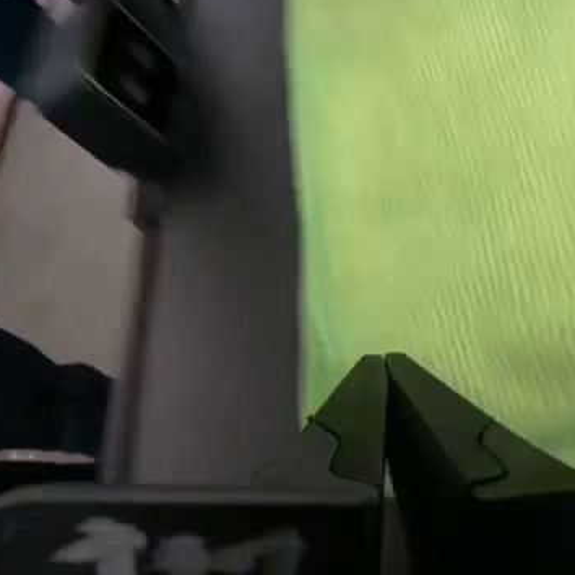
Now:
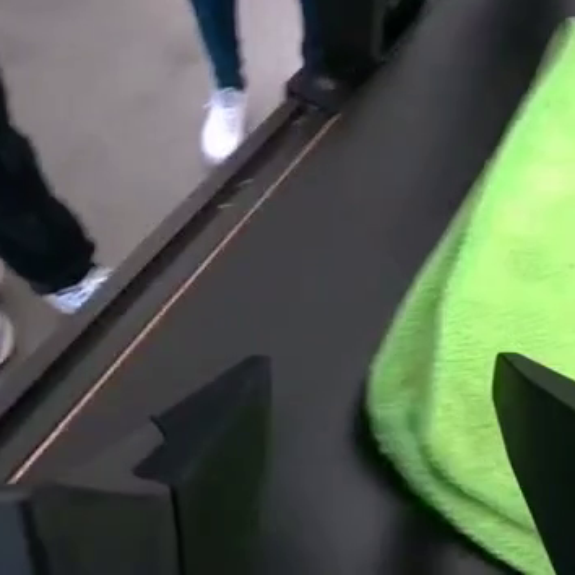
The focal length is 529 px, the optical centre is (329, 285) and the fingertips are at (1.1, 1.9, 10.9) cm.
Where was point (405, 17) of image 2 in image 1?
[164, 96]
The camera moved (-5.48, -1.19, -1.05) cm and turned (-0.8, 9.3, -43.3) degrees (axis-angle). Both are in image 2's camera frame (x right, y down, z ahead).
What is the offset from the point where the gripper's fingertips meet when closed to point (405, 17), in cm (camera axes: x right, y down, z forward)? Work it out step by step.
Same point in image 1: (164, 96)
Lens distortion: small
With the camera's turn undone = (164, 96) rotated by (0.8, -9.3, 43.3) degrees = (262, -16)
Disparity in x = 262 - 405 = -143 px
Pixels from centre = 262 - 329 = -67 px
Depth = (focal length * move right - pixels from centre * move ahead) / disparity = (529 * (-5.48) - (-67) * (-1.05)) / (-143) = (-2898.92 - 70.35) / (-143) = -2969.27 / (-143) = 20.8 cm
Right of the camera = (x - centre x) * depth / focal length = (405 - 329) * 20.8 / 529 = 3.0 cm
Down from the camera = (y - centre y) * depth / focal length = (17 - 285) * 20.8 / 529 = -10.5 cm
From the fingertips = (right, down, depth) - fingertips = (3.0, -10.5, 20.8) - (1.1, 1.9, 10.9) = (1.9, -12.4, 9.9) cm
Between the fingers? no
